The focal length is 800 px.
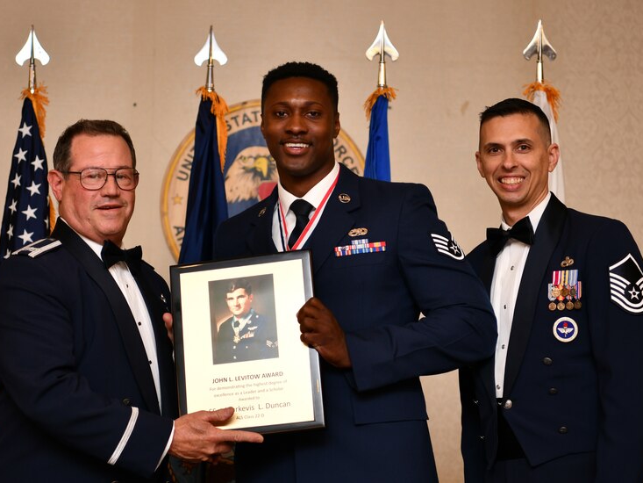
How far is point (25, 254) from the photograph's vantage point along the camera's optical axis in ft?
8.14

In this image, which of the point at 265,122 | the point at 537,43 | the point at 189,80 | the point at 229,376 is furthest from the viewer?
the point at 189,80

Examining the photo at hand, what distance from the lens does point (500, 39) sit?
574 centimetres

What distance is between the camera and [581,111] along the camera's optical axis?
5659mm

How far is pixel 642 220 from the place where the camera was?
5.62 m

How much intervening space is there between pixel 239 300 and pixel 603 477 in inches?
48.1

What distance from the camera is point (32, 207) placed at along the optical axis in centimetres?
445

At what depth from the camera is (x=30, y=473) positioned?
2.33 m

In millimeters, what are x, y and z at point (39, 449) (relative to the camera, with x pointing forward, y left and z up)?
(2361, 836, -614)

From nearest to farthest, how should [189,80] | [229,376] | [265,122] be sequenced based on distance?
1. [229,376]
2. [265,122]
3. [189,80]

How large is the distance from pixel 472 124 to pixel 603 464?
356cm

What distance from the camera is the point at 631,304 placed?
2.53 meters

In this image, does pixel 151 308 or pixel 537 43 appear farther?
pixel 537 43

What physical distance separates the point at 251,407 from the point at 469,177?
369cm

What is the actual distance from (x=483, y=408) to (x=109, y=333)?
4.11ft

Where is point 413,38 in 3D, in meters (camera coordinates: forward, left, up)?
(5.68, -0.65, 1.44)

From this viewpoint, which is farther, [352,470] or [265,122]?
[265,122]

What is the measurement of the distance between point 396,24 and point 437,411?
2.72 m

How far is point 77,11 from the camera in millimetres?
5437

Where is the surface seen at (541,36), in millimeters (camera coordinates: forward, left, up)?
(4437, -1216, 1131)

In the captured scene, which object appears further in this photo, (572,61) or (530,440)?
(572,61)

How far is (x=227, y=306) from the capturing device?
7.71ft

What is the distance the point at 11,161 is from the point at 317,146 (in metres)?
2.81
